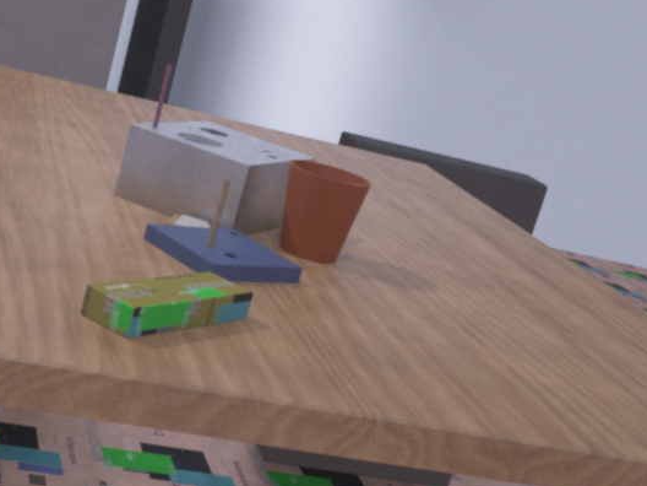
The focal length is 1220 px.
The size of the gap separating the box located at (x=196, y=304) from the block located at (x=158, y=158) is 193 mm.
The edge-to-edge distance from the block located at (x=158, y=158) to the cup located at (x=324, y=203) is 17 mm.
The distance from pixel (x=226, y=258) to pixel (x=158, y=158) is 174 mm.
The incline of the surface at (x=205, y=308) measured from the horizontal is 90 degrees.
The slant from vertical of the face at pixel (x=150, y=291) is 90 degrees.
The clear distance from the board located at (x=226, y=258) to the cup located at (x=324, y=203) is 50 mm.
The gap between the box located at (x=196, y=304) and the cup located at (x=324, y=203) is 203 mm.
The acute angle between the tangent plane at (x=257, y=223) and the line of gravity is 0 degrees.
